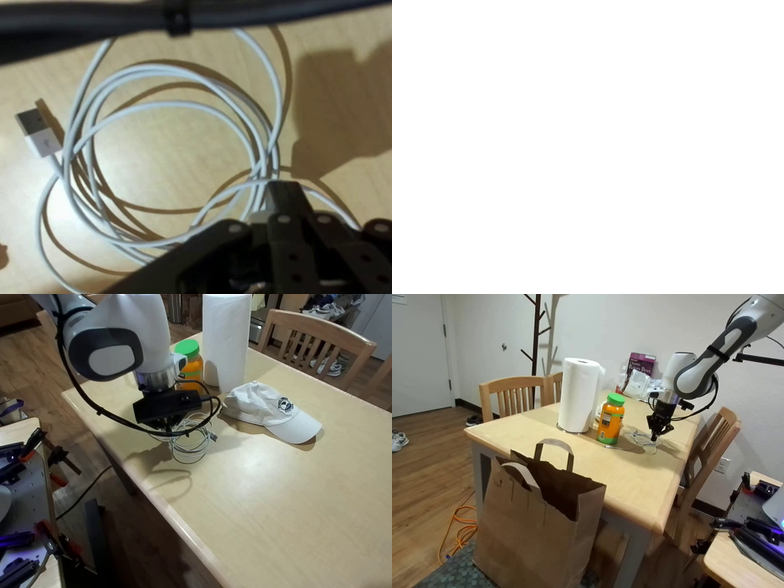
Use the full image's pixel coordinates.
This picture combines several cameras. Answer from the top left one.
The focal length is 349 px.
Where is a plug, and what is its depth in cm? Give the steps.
Position in the image: (39, 133)
Edge pixels: (27, 110), (50, 155)
Span in pixels = √((50 − 27)² + (155 − 110)²) = 51 px
Actual span ≈ 2.6 cm
Distance = focal length × actual span ÷ span in pixels = 349 × 2.6 ÷ 51 = 17.8 cm
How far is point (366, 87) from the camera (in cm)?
17.8
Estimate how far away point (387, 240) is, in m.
0.116
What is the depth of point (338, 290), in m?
0.095
